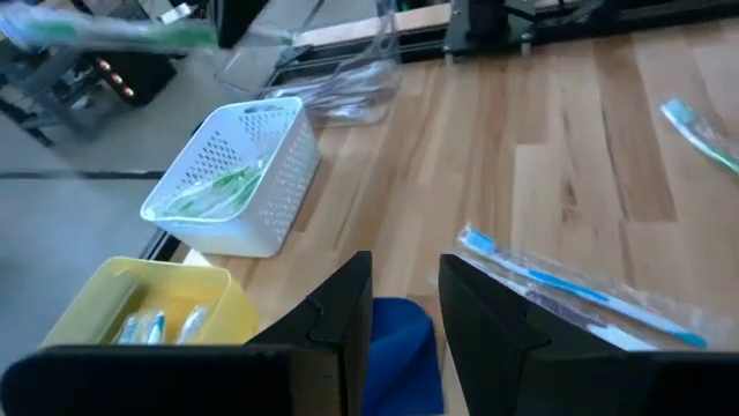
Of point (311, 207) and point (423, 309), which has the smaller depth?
point (423, 309)
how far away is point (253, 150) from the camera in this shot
545 millimeters
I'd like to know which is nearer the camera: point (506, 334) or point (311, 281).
point (506, 334)
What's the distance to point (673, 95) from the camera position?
396 millimeters
